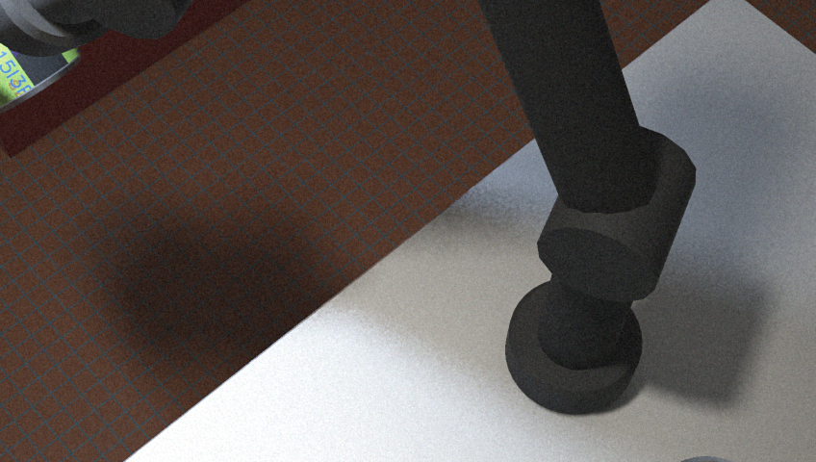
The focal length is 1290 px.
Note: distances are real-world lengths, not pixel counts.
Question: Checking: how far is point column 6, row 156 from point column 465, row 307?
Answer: About 3.6 feet.

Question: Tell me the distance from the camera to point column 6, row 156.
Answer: About 6.0 feet.

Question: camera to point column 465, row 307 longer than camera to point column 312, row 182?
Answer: Nope.

